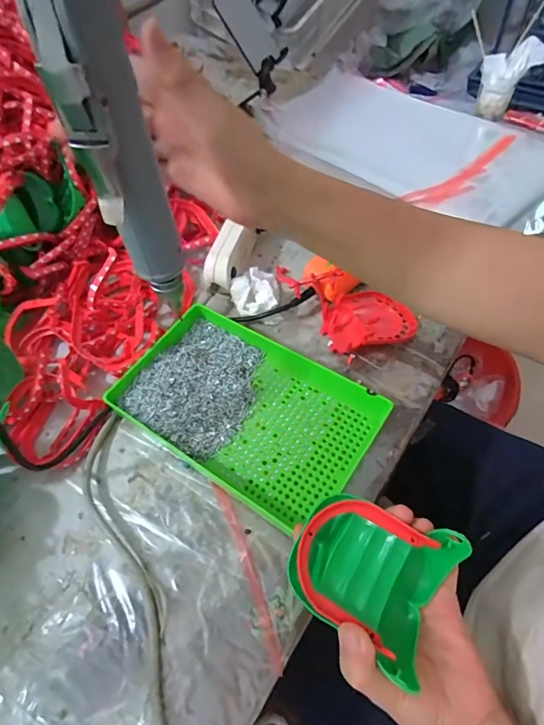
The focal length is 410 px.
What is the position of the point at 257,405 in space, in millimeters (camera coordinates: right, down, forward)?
(-15, 43, 415)

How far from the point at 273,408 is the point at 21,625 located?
27.5cm

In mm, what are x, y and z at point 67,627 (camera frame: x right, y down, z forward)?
(-163, 212, 330)

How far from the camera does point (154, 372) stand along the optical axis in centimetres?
43.1

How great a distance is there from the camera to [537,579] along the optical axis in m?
0.341

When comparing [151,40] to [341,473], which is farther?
[341,473]

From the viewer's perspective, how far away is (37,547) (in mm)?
370

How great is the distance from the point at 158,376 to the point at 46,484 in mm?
147

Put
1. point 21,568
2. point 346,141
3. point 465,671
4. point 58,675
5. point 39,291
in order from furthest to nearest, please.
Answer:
1. point 346,141
2. point 39,291
3. point 21,568
4. point 58,675
5. point 465,671

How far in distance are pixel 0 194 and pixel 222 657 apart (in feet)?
1.653

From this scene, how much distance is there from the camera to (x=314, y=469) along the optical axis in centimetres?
37.5

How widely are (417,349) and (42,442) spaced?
1.329 feet

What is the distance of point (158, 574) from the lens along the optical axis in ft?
1.150

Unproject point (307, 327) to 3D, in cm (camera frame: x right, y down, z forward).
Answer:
(4.2, -4.1, 48.2)

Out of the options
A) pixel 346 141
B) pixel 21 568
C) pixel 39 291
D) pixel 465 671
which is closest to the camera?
pixel 465 671

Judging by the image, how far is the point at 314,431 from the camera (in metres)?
0.396

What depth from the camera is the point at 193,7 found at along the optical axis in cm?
136.1

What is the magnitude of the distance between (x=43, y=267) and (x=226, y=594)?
0.412 meters

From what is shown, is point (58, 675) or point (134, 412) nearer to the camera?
point (58, 675)

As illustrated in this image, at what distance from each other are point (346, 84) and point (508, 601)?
31.51 inches

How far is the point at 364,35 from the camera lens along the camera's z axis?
1656 millimetres

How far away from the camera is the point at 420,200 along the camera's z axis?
1.832 feet

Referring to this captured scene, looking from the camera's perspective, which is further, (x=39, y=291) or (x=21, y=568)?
(x=39, y=291)
